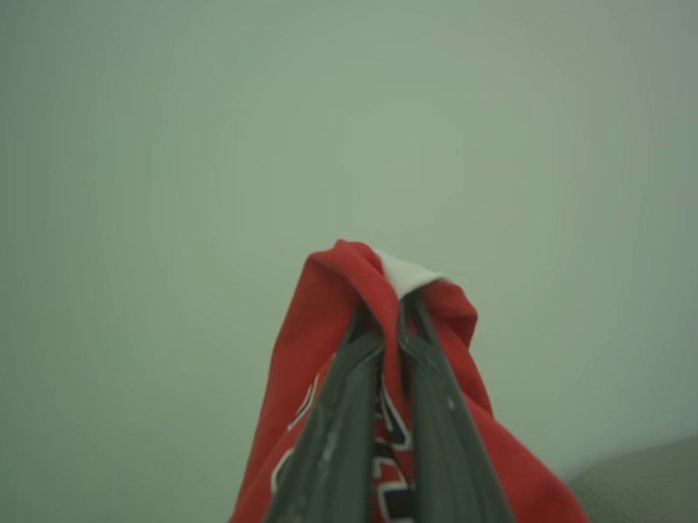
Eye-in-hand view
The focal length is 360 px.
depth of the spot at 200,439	50.0 centimeters
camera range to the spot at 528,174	57.7 centimeters
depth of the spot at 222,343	50.8 centimeters
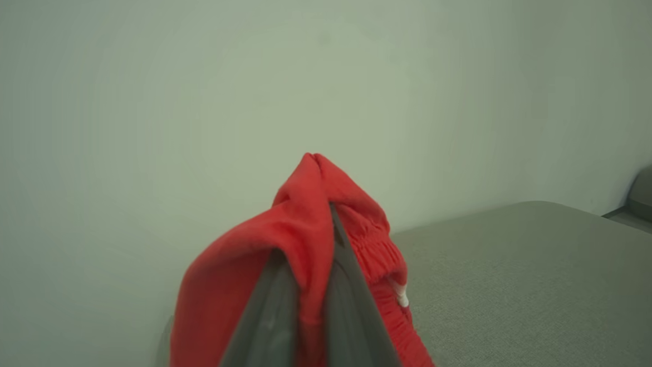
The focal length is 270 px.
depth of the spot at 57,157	36.1 centimeters
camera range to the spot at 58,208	38.0 centimeters
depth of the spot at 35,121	33.6 centimeters
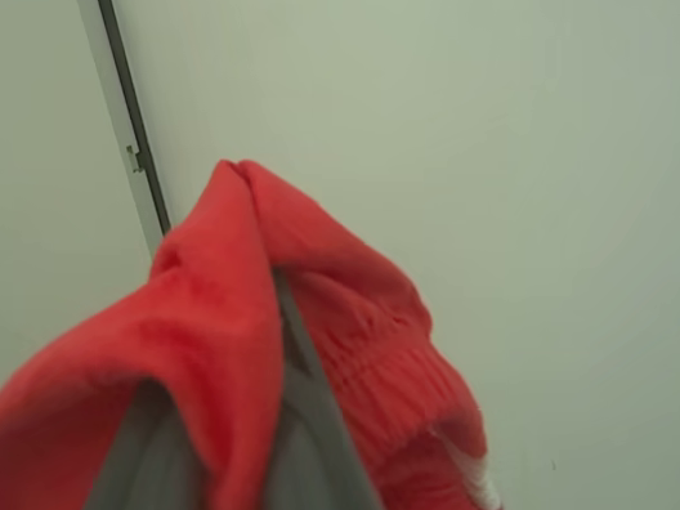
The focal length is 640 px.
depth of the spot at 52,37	71.3 centimeters
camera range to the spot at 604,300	54.5 centimeters
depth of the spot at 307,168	70.6 centimeters
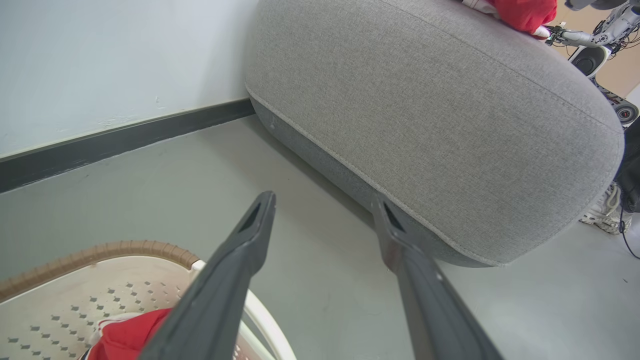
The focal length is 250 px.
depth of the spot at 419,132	30.2 centimeters
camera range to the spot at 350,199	50.8 centimeters
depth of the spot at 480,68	25.8 centimeters
